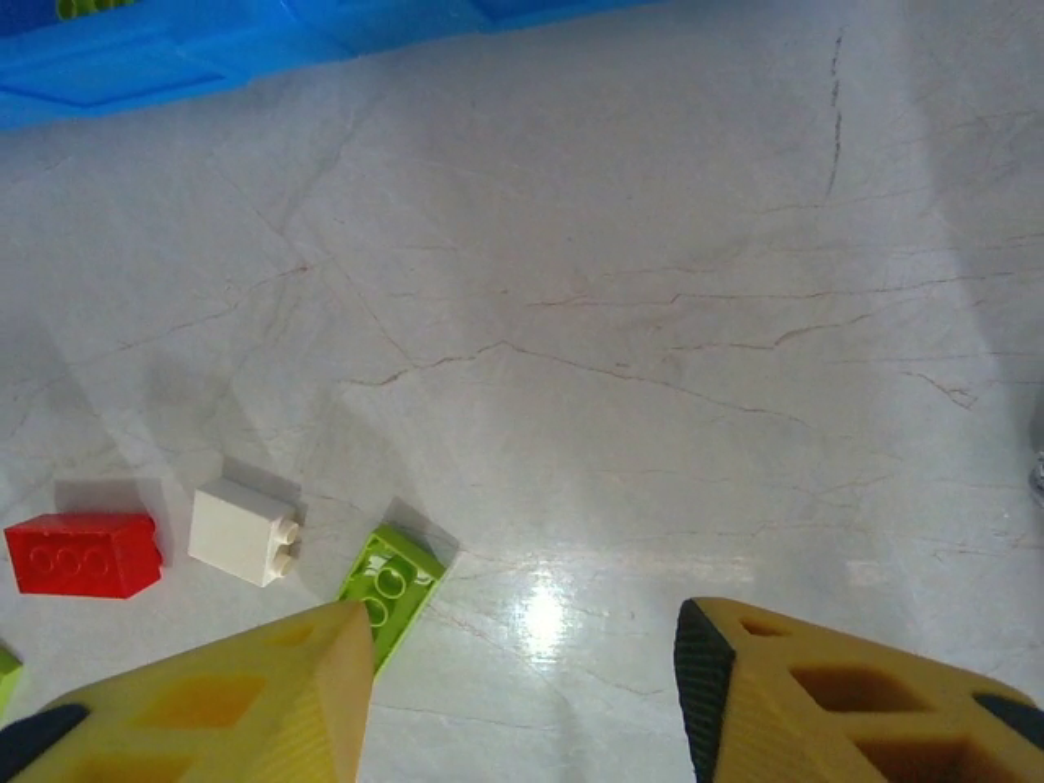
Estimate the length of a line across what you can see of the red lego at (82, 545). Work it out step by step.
Physical size ≈ 3.5 cm
Edge pixels: (81, 595), (84, 515)
Size in pixels = √((84 − 81)² + (595 − 515)²) = 80 px
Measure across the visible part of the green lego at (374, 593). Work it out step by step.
Physical size ≈ 3.2 cm
Edge pixels: (347, 576), (415, 619)
Size in pixels = √((415 − 347)² + (619 − 576)²) = 80 px
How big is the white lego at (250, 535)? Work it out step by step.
Physical size ≈ 4.2 cm
Edge pixels: (193, 512), (290, 551)
Size in pixels = √((290 − 193)² + (551 − 512)²) = 105 px
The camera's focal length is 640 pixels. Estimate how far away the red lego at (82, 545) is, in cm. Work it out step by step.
Depth = focal length × physical size ÷ size in pixels = 640 × 3.5 ÷ 80 = 28.0 cm
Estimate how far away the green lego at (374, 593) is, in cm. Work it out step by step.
Depth = focal length × physical size ÷ size in pixels = 640 × 3.2 ÷ 80 = 25.6 cm
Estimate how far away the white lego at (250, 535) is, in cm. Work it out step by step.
Depth = focal length × physical size ÷ size in pixels = 640 × 4.2 ÷ 105 = 25.6 cm
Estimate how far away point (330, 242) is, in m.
0.238
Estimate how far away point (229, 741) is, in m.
0.057
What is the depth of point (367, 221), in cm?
23.2
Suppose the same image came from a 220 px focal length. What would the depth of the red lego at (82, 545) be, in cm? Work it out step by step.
Depth = focal length × physical size ÷ size in pixels = 220 × 3.5 ÷ 80 = 9.6 cm
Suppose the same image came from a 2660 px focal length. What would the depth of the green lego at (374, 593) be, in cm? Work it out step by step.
Depth = focal length × physical size ÷ size in pixels = 2660 × 3.2 ÷ 80 = 106.4 cm
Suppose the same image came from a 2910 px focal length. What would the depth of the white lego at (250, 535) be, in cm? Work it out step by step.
Depth = focal length × physical size ÷ size in pixels = 2910 × 4.2 ÷ 105 = 116.4 cm
